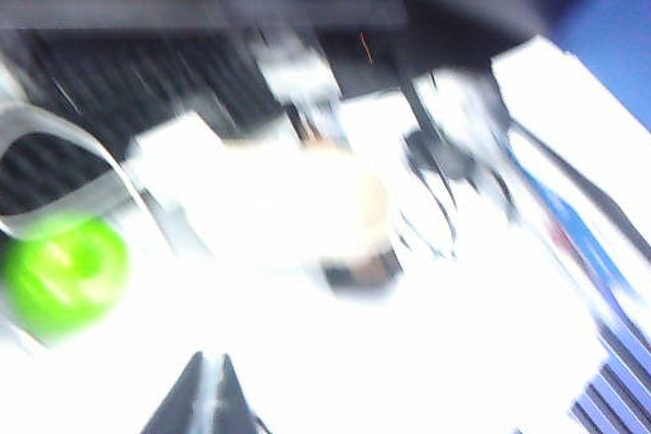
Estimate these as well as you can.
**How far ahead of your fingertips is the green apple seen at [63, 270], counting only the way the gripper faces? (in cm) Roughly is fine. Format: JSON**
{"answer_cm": 22}

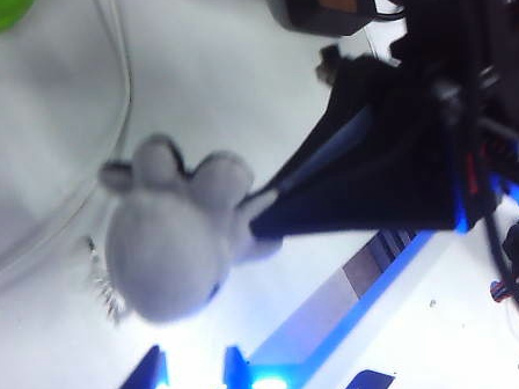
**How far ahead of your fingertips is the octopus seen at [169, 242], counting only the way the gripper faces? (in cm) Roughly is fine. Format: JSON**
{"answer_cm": 9}

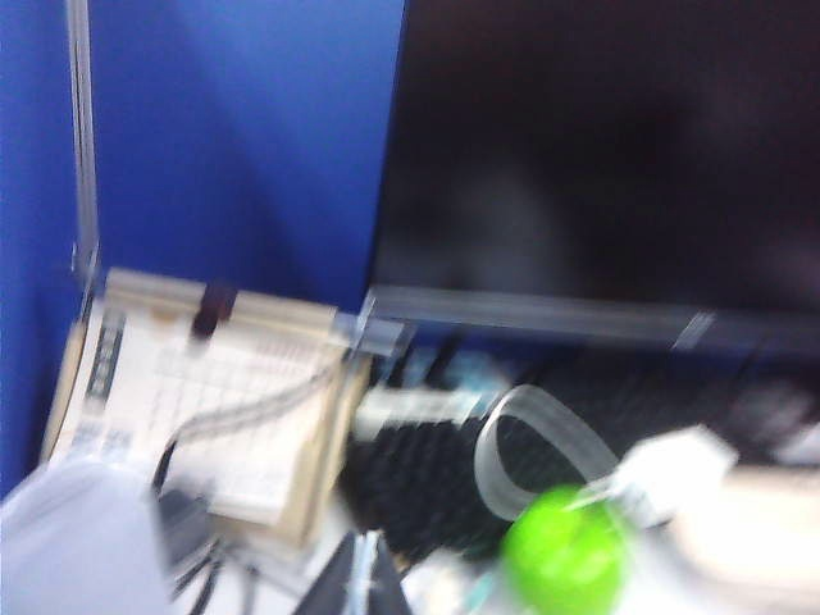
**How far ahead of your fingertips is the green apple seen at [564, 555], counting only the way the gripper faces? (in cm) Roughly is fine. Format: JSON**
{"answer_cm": 18}

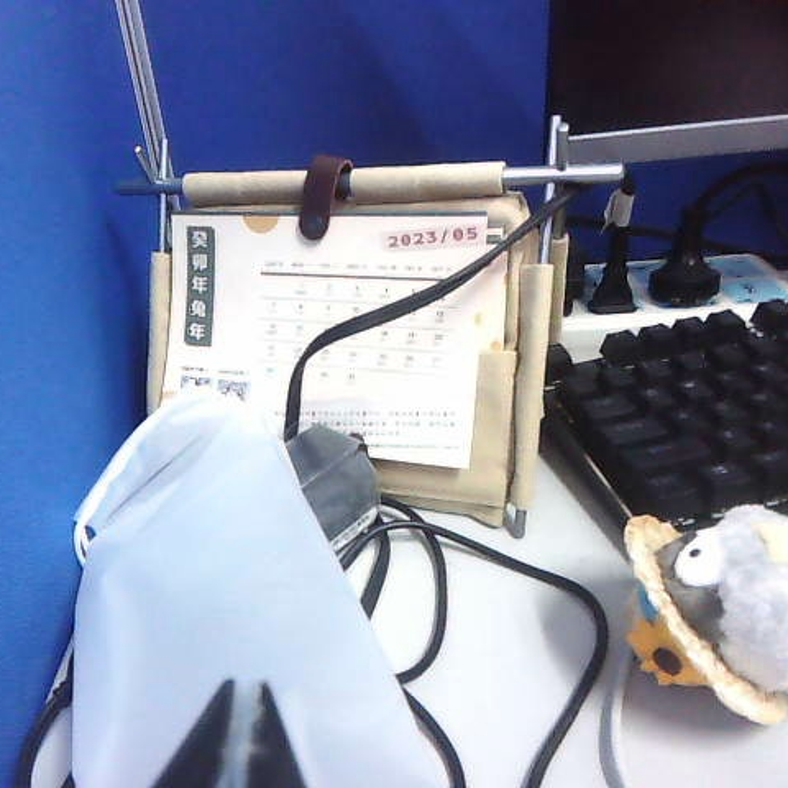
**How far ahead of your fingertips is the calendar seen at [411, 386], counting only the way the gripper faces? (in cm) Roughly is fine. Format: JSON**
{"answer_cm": 24}

